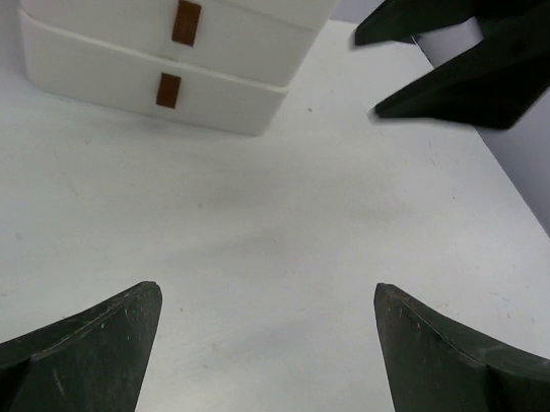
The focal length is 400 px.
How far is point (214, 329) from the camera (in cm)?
36.9
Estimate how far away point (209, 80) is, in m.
0.421
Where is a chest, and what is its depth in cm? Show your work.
Location: (156, 82)
Opposite edges: (25, 67), (299, 67)
Size in the image = 299 - 25 = 274 px
True size ≈ 27.5 cm
Depth = focal length * true size / size in the image = 400 * 27.5 / 274 = 40.1 cm
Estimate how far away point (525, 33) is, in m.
0.174
